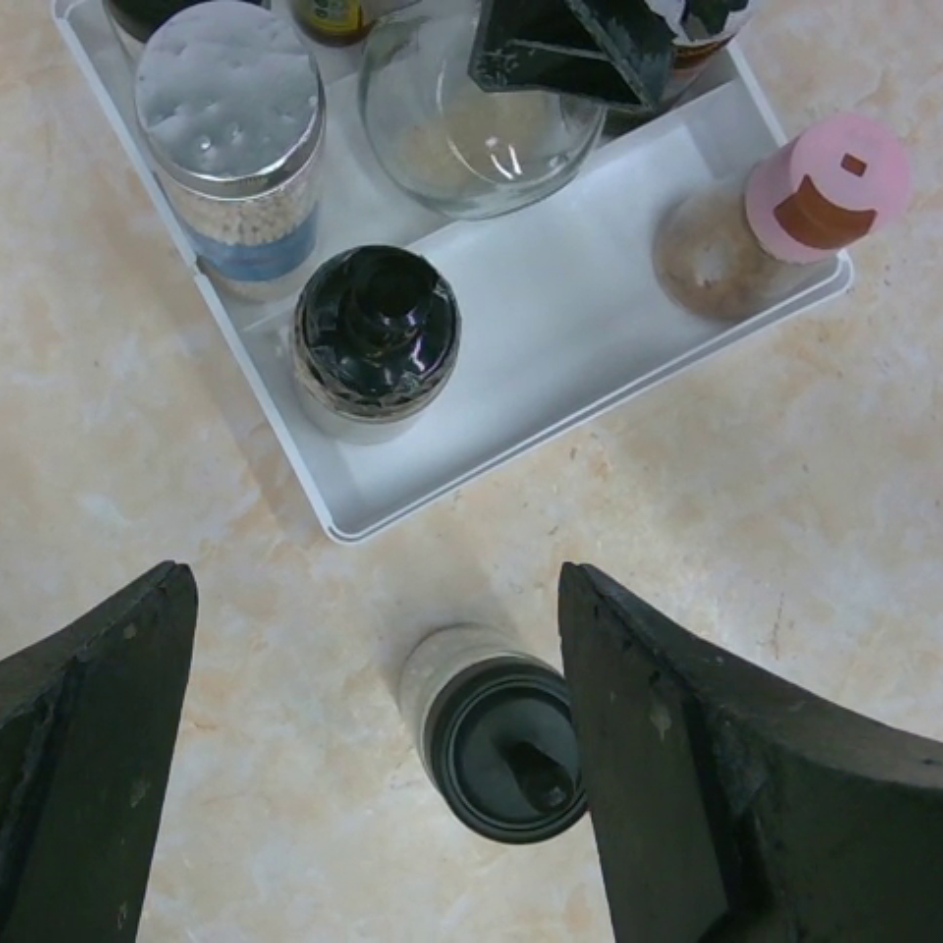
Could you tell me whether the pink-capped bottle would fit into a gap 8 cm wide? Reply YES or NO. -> YES
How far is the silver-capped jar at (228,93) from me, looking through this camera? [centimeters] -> 25.4 cm or so.
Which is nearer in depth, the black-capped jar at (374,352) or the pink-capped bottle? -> The black-capped jar is closest.
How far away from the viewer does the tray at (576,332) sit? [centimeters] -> Approximately 41.6 cm.
